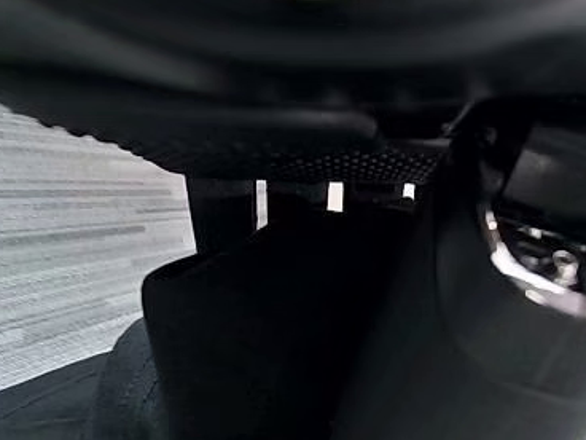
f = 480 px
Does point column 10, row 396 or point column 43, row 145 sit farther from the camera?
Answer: Point column 43, row 145 lies farther out.
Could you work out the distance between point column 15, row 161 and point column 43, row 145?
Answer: About 53 millimeters apart.
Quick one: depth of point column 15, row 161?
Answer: Estimated at 744 millimeters.
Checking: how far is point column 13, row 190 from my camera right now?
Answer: It's roughly 735 millimeters from the lens.
